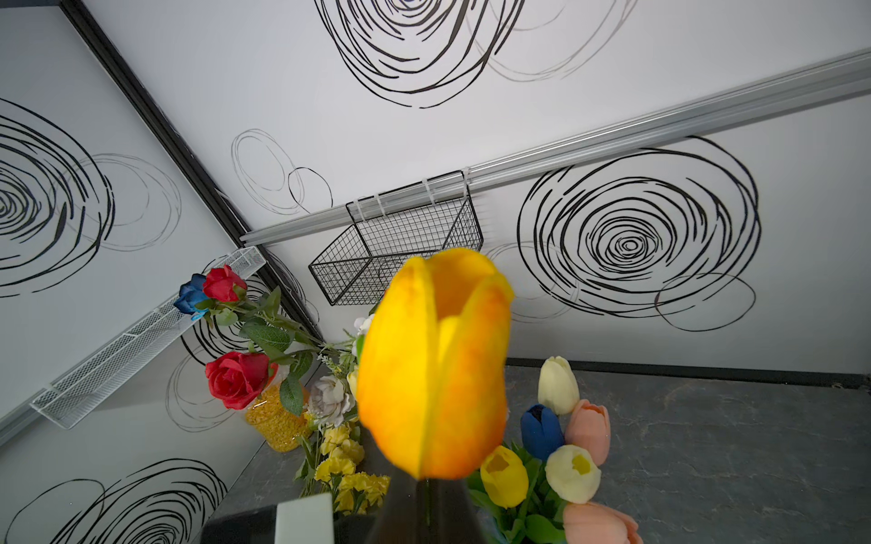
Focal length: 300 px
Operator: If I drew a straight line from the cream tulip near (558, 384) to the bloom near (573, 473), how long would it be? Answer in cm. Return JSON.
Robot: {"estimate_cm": 6.3}
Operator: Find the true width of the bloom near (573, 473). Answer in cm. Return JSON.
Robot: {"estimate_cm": 3.6}
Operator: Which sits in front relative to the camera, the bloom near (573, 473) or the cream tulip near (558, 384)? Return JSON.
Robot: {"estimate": "bloom"}
